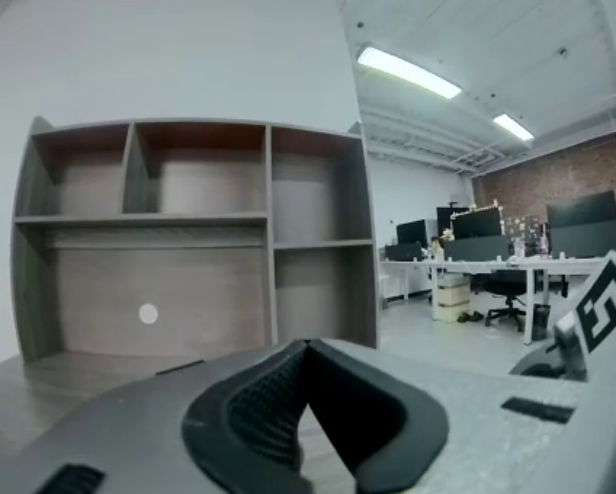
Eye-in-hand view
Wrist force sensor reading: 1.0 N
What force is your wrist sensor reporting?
My wrist sensor is reporting a force of 1.0 N.
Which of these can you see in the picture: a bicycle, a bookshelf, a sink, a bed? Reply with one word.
Bookshelf
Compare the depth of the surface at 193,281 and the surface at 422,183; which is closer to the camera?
the surface at 193,281
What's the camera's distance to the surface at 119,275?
about 45 cm
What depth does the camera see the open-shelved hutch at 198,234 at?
about 52 cm
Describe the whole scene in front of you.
An empty wooden shelf unit with open compartments stands against a white wall, with black gripper fingers in the foreground. To the right is an office area with white desks, dark monitors and a black office chair. Bright ceiling lights hang above, and there is a brick wall at the far end.
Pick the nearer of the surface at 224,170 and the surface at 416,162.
the surface at 224,170
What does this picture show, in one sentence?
It shows a black gripper in front of an empty open-shelved wooden unit, with an office of desks and monitors in the background.
